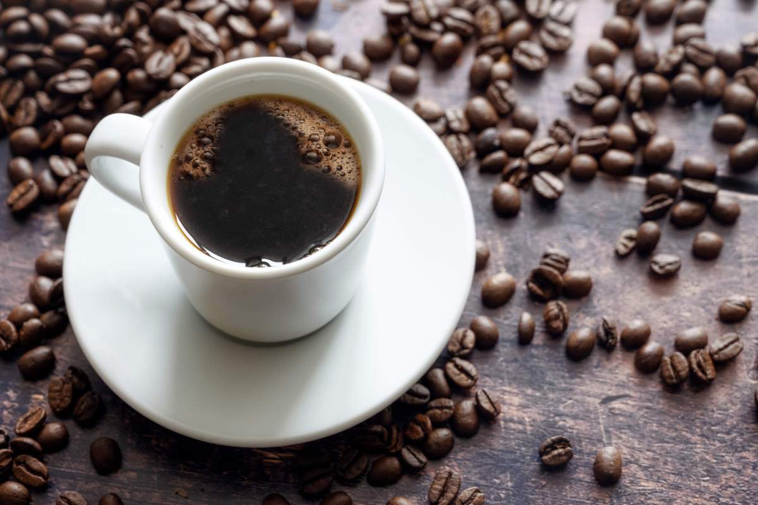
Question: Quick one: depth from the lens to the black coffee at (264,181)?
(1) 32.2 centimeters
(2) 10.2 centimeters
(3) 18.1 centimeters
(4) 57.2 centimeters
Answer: 1

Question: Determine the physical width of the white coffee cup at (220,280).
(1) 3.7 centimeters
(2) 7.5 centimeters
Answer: 2

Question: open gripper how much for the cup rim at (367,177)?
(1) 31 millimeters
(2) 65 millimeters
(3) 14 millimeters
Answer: 2

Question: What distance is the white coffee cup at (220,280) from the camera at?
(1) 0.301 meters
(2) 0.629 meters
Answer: 1

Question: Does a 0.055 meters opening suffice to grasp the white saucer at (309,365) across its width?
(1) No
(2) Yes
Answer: 1

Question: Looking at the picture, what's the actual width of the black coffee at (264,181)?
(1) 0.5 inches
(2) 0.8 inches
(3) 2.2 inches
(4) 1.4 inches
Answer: 3

